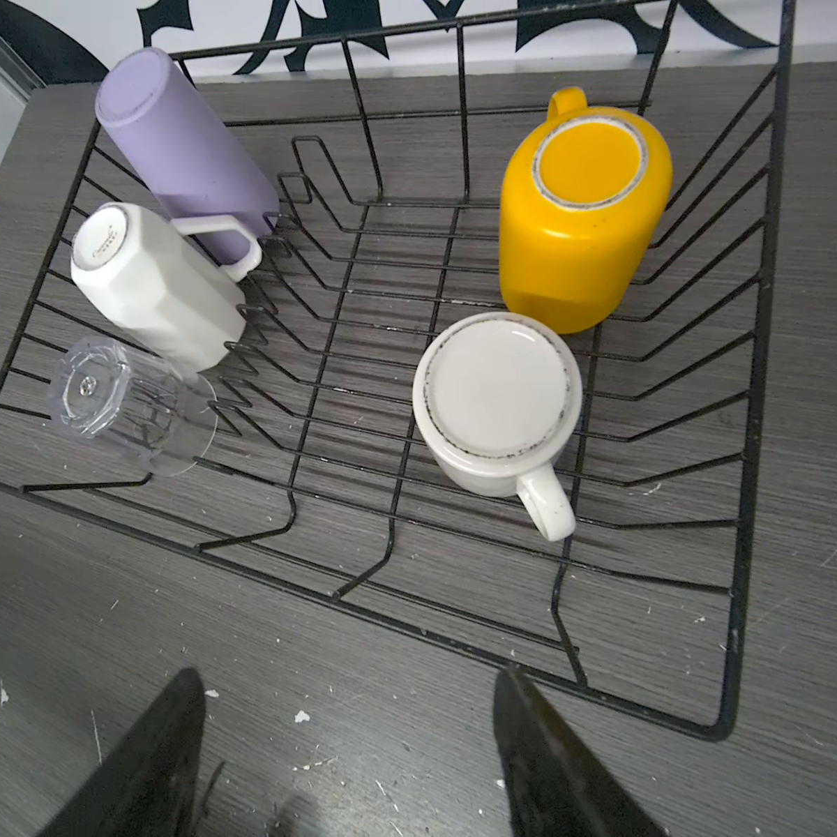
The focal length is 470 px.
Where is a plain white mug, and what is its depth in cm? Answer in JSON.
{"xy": [499, 373], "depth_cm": 23.4}
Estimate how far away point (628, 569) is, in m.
0.290
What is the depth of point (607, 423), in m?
0.311
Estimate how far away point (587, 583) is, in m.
0.294
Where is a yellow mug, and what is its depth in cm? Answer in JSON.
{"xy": [587, 181], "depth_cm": 22.8}
